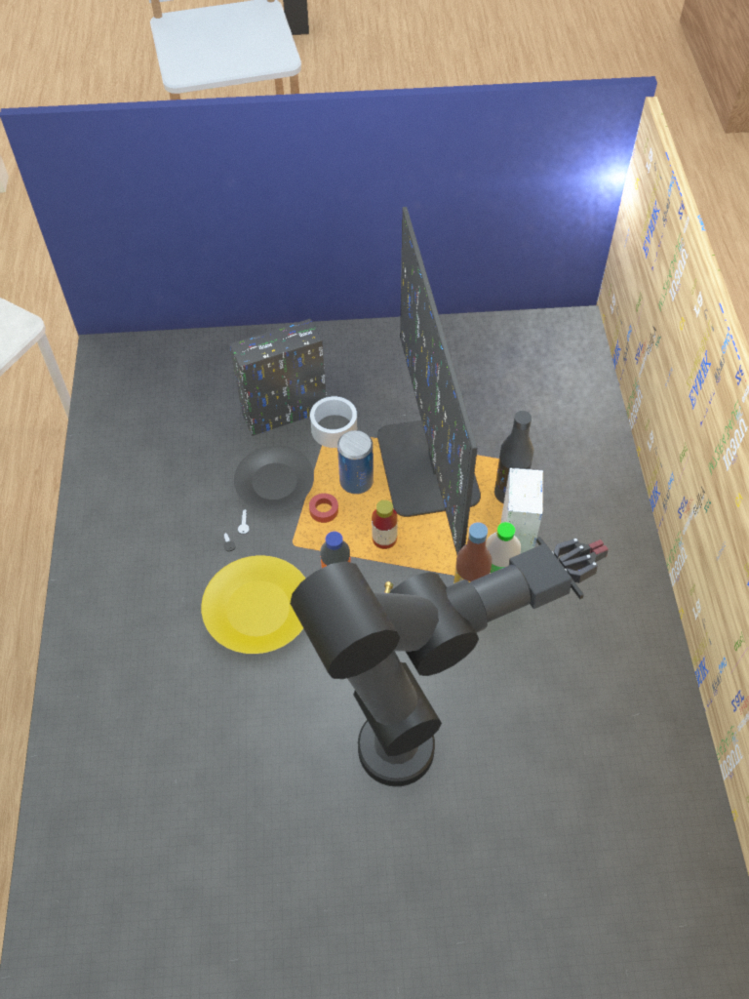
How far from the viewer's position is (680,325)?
5.690 ft

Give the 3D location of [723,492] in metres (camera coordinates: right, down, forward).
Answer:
(0.537, -0.011, 1.586)

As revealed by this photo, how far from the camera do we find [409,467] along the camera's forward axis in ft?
6.568

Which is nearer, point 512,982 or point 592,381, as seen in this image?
point 512,982

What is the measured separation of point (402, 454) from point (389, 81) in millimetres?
2471

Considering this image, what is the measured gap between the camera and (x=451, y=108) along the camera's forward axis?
6.067 ft

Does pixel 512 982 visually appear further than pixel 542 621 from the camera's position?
No

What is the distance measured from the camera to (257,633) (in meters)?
1.812

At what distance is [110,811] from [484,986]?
0.634m

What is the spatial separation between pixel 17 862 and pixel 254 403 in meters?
0.903

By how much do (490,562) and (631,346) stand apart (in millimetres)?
593

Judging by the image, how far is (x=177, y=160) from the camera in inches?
74.81

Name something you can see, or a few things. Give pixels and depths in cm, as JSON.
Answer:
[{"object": "bottle", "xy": [384, 525], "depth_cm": 184.6}, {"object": "monitor", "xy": [436, 412], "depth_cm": 178.9}]

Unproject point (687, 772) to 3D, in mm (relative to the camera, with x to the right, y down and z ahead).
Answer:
(507, 442, 1670)

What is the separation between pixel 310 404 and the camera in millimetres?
2057

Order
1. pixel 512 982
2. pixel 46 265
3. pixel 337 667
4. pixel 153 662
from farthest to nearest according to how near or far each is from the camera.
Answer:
1. pixel 46 265
2. pixel 153 662
3. pixel 512 982
4. pixel 337 667

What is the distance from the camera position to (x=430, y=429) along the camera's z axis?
188.3 centimetres

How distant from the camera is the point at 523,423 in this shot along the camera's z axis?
1780mm
